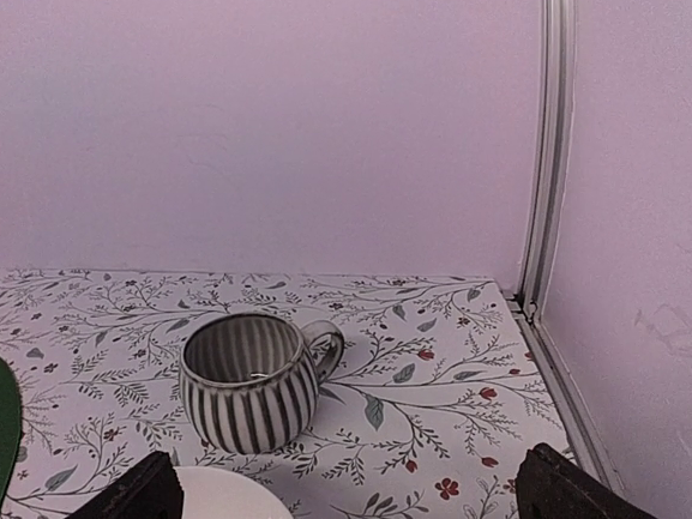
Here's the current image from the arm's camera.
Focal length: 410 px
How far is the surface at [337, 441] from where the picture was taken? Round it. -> around 28 cm
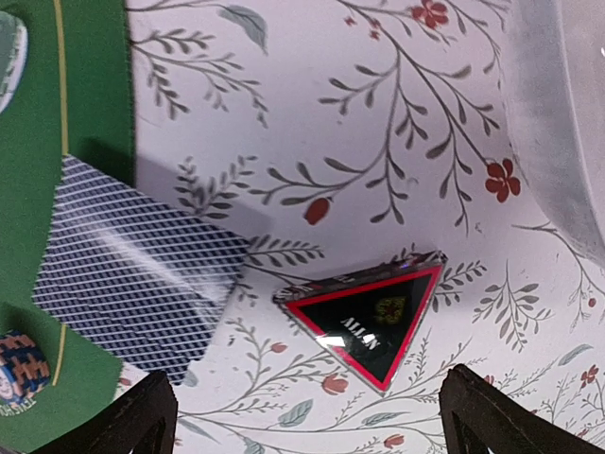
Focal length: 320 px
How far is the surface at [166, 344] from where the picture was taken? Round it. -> around 12 cm
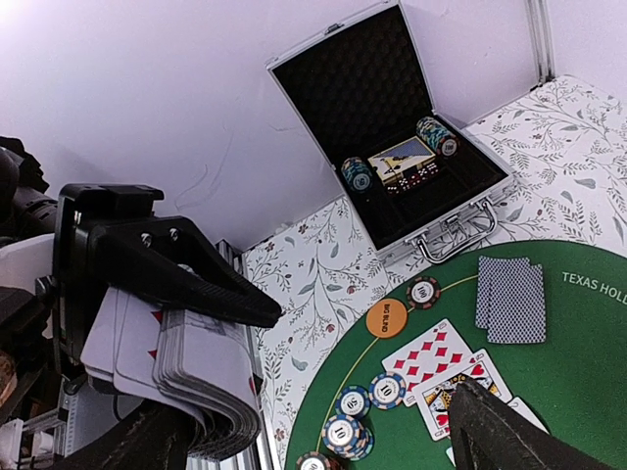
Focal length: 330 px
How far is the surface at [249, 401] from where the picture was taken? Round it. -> around 9 cm
